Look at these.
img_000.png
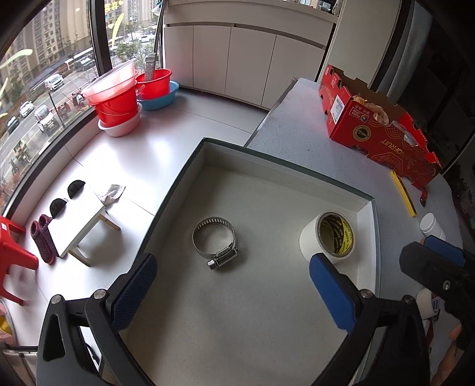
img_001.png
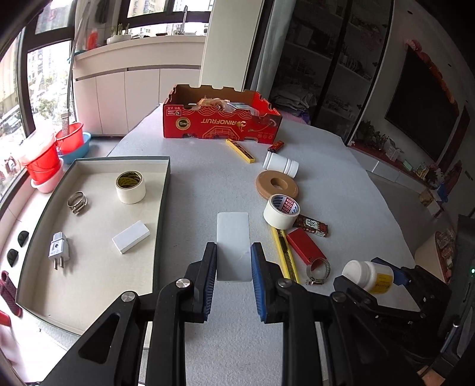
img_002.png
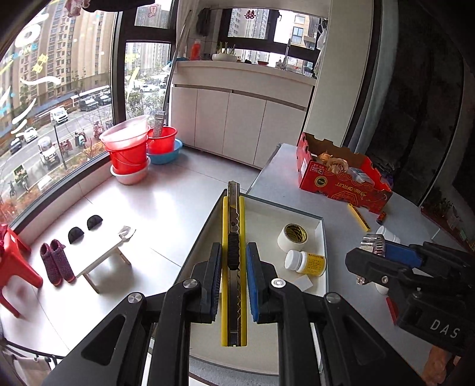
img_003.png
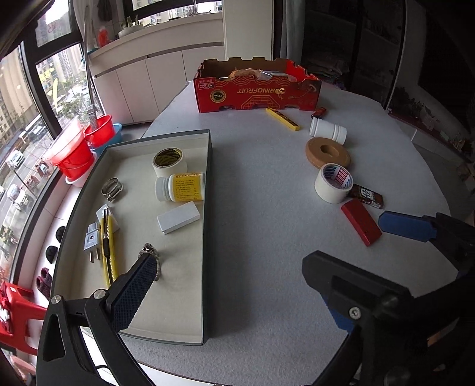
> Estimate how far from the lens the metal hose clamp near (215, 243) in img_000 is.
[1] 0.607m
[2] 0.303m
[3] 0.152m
3
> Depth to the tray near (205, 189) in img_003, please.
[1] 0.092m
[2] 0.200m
2
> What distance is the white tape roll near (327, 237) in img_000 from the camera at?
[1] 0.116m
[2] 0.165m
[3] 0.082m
2
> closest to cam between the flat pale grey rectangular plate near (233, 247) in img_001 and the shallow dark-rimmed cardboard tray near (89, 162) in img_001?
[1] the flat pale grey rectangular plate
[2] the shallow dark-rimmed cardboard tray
1
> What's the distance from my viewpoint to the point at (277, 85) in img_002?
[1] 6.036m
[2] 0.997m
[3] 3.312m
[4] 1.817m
2
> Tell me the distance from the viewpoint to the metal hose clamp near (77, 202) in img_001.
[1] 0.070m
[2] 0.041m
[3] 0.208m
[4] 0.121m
3
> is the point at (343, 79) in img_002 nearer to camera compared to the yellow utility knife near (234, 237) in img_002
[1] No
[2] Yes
1
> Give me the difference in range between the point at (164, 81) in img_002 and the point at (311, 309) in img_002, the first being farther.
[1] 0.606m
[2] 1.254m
2
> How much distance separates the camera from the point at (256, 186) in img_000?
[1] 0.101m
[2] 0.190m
2
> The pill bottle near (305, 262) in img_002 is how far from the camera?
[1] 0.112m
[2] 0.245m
2
